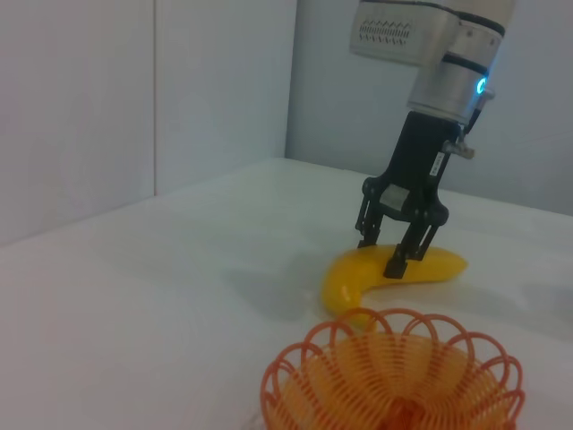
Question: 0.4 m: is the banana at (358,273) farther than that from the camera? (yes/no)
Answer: yes

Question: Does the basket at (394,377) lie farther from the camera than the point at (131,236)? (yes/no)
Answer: no

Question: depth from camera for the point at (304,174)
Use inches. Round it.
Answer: Roughly 36 in from the viewpoint.

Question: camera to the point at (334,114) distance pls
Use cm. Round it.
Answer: Close to 99 cm.

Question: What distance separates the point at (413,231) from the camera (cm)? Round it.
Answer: The point at (413,231) sits about 48 cm away.

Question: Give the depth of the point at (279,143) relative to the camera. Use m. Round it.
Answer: 1.01 m.

